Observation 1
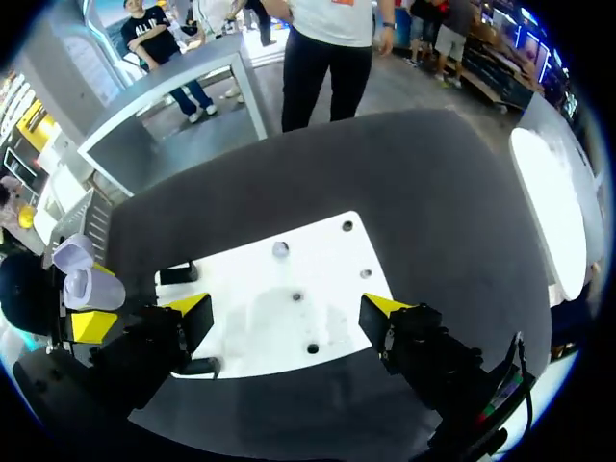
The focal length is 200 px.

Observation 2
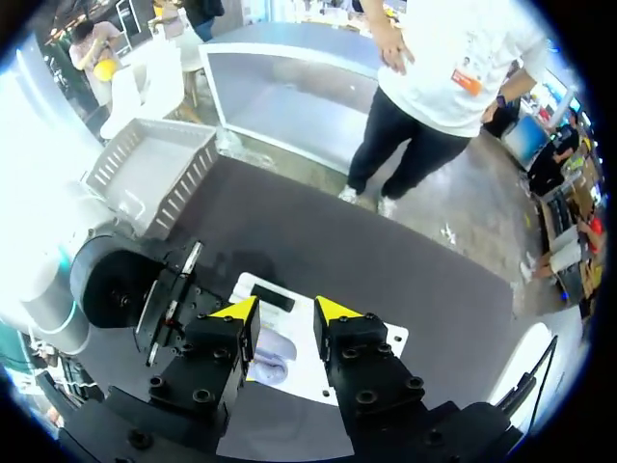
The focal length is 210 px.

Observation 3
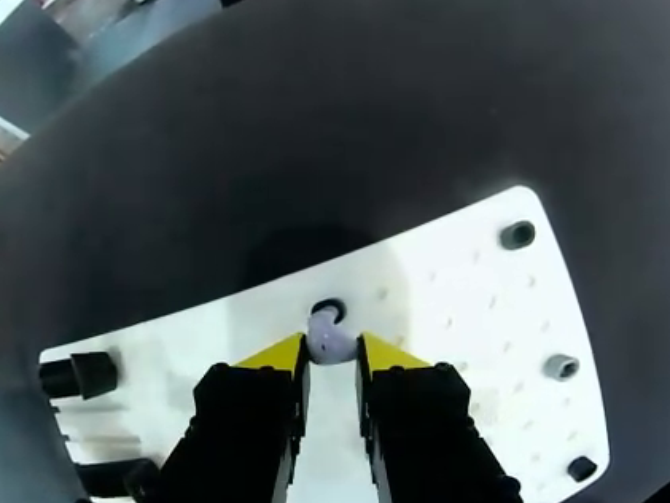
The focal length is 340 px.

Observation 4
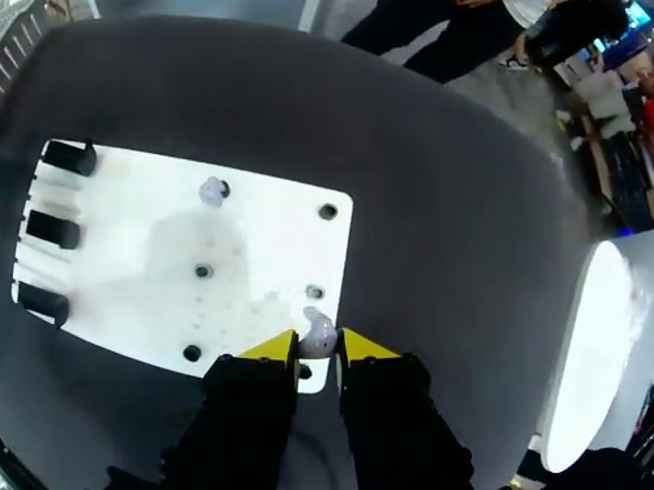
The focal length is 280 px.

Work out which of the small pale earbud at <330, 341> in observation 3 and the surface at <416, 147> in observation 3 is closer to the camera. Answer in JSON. {"value": "small pale earbud at <330, 341> in observation 3"}
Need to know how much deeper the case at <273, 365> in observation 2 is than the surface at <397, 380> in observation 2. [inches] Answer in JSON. {"value_in": 2.6}
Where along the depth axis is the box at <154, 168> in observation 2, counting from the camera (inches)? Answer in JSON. {"value_in": 15.3}
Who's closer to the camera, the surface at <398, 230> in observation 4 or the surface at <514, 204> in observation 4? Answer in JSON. {"value": "surface at <398, 230> in observation 4"}
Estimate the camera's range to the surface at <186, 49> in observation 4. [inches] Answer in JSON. {"value_in": 7.5}
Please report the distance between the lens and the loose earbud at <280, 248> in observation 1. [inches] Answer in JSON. {"value_in": 8.9}
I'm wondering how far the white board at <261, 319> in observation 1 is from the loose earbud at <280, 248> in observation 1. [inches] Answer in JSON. {"value_in": 3.2}
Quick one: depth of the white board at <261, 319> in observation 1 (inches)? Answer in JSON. {"value_in": 8.1}
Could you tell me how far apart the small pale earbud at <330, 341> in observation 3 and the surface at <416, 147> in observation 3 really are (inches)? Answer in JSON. {"value_in": 3.5}
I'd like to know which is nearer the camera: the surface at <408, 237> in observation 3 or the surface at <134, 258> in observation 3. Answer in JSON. {"value": "surface at <408, 237> in observation 3"}
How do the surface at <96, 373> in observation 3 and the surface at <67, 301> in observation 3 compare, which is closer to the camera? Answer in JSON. {"value": "surface at <96, 373> in observation 3"}
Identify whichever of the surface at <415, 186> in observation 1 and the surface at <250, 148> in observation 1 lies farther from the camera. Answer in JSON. {"value": "surface at <250, 148> in observation 1"}
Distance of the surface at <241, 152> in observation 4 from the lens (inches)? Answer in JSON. {"value_in": 7.8}
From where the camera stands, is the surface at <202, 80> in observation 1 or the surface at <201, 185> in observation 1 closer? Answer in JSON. {"value": "surface at <201, 185> in observation 1"}
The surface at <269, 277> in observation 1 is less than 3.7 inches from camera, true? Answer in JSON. {"value": false}
